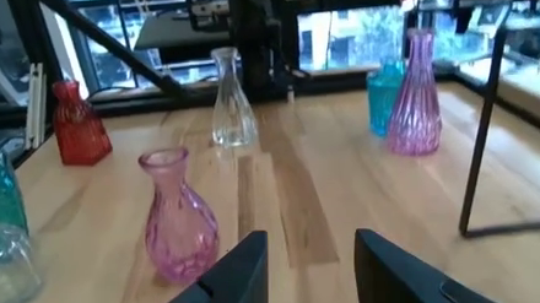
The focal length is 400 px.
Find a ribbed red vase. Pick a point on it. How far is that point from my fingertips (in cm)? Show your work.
Where the fingertips would meet: pixel (313, 246), depth ≈ 10.9 cm
Ribbed red vase: pixel (80, 133), depth ≈ 54.3 cm
Forward = object depth − fingertip depth = 54.3 − 10.9 = 43.4 cm
Right of the fingertips ≈ -27.8 cm
Down from the fingertips ≈ -8.1 cm
Total distance = √(forward² + right² + down²) = √(43.4² + (-27.8)² + (-8.1)²) = 52.2 cm
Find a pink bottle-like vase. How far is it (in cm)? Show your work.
Pixel: (182, 228)
Edges: (149, 217), (211, 213)
Size in the image = √((211 − 149)² + (217 − 213)²) = 62 px
Physical size ≈ 4.9 cm
Distance = focal length × physical size ÷ size in the image = 400 × 4.9 ÷ 62 = 31.6 cm
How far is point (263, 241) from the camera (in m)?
0.094
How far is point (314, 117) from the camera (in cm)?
64.9
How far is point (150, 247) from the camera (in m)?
0.313
